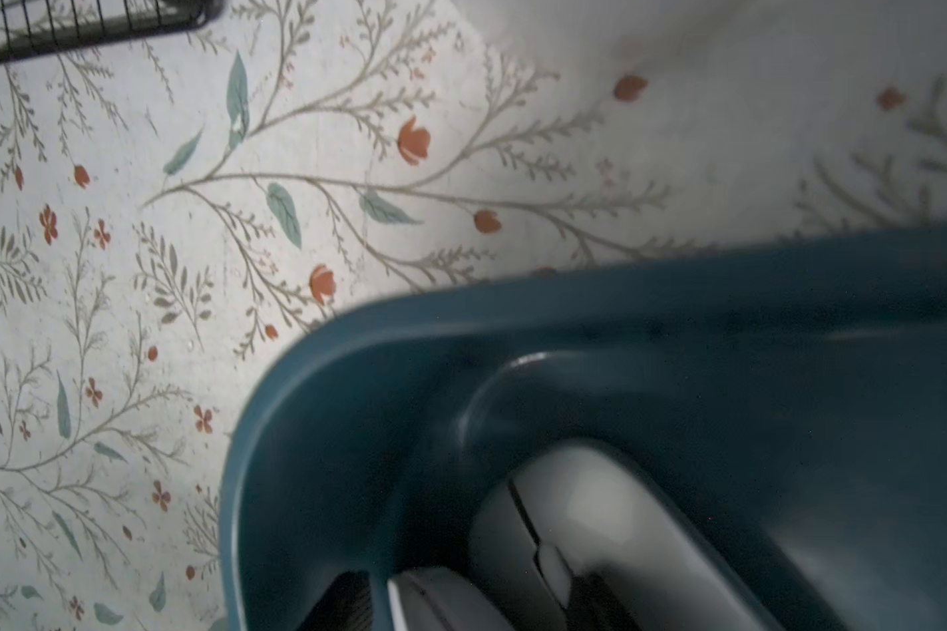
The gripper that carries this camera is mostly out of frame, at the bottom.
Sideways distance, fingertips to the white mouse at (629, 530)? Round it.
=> 3 cm to the right
